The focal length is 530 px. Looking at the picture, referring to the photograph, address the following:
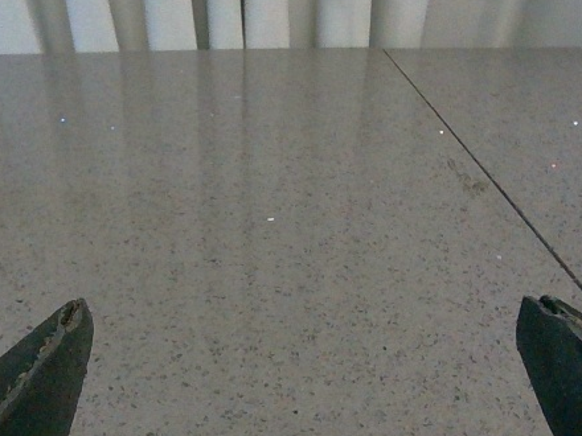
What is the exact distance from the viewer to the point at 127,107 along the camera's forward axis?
52.7cm

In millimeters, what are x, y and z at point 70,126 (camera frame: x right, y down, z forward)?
(-211, -88, 485)

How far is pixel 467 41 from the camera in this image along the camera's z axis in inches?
30.17

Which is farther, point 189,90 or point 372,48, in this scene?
point 372,48

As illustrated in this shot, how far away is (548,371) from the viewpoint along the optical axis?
97mm

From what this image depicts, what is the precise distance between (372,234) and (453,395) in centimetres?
12.7

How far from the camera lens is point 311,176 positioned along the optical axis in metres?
0.412

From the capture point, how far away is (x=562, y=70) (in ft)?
2.141

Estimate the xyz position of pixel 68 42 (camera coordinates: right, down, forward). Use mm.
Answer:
(-318, -251, 716)

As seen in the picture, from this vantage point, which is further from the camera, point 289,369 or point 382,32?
point 382,32

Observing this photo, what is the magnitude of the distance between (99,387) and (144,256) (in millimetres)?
98

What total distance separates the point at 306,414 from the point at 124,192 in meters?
0.225

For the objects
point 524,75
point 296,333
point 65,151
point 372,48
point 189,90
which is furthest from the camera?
point 372,48

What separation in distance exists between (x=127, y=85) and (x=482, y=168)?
0.388m

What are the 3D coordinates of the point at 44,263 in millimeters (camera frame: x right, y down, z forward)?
(-150, 28, 309)

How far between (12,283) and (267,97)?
1.125ft

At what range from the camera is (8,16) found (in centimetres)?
67.1

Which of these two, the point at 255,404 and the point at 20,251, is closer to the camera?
the point at 255,404

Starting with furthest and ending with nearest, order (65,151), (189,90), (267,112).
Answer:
(189,90), (267,112), (65,151)

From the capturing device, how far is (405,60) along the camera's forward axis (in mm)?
679

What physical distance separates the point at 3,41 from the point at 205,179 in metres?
0.491

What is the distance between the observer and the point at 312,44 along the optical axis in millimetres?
754

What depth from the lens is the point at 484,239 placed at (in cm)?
34.6
